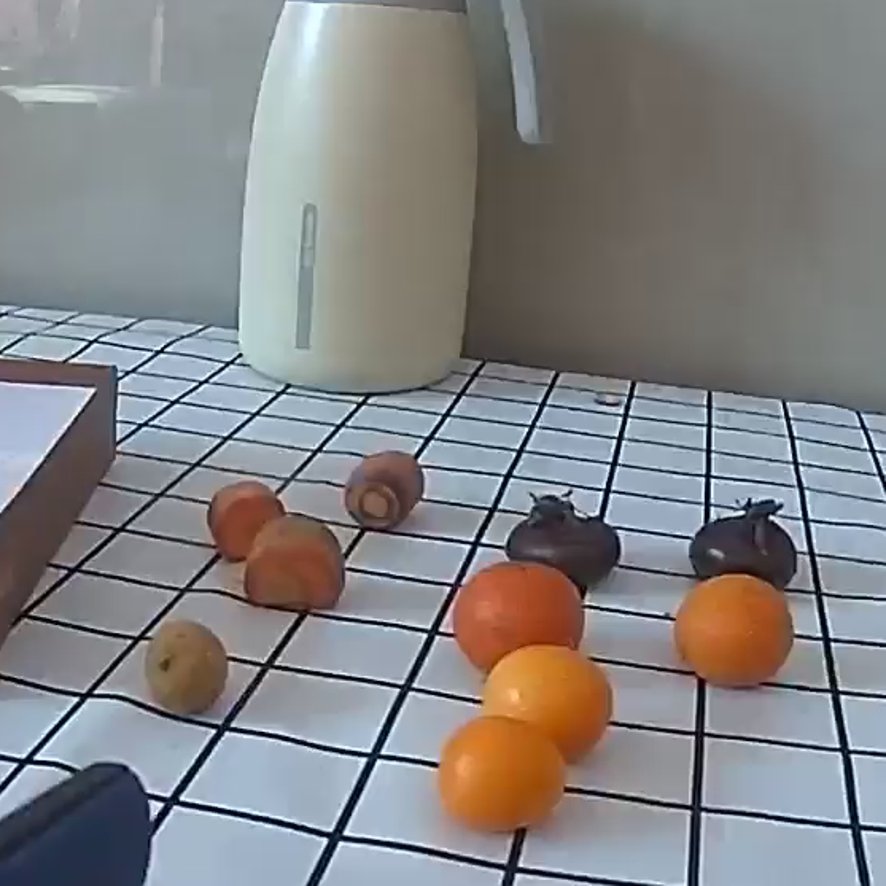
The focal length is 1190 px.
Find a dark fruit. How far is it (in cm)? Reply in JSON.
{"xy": [748, 540], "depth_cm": 46.0}
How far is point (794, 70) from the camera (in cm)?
68.7
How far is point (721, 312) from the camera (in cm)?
74.2
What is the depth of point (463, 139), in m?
0.639
